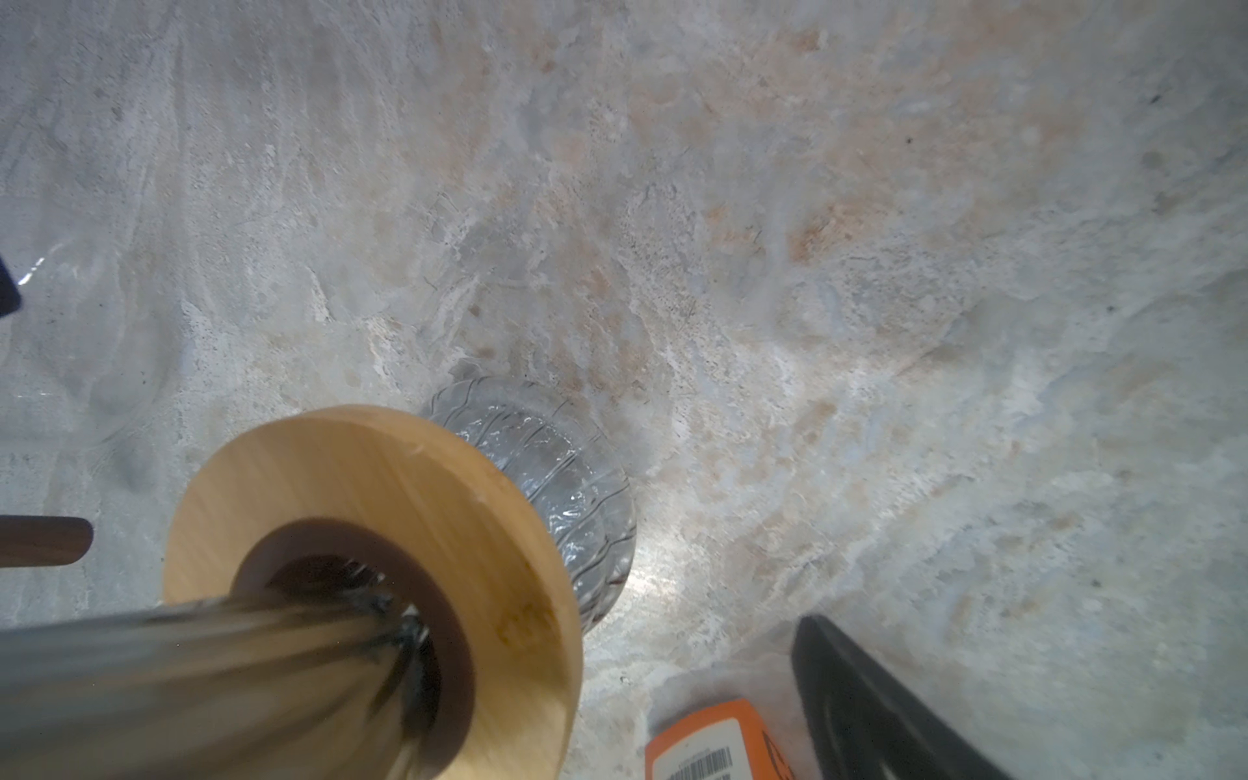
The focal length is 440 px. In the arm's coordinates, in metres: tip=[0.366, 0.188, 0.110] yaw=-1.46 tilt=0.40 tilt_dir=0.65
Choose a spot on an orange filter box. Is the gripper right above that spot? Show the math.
Orange filter box: at (721, 745)
Spot straight below the gripper: (586, 639)
Offset right in the picture ≈ 0.038 m
Offset up in the picture ≈ -0.090 m
Picture right, in the arm's axes = (cos(yaw), sin(yaw)) = (cos(-1.46), sin(-1.46)) = (0.111, -0.994)
Picture up, in the arm's axes = (-sin(yaw), cos(yaw)) = (0.994, 0.111)
Move = offset right × picture right + offset up × picture up = 0.038 × (0.111, -0.994) + (-0.090) × (0.994, 0.111) = (-0.085, -0.048) m
New position = tip + move = (0.366, 0.188) + (-0.085, -0.048) = (0.281, 0.140) m
Distance to move = √((-0.085)² + (-0.048)²) = 0.098 m
Lined up (within 0.02 m)? 0.098 ≥ 0.02, so no
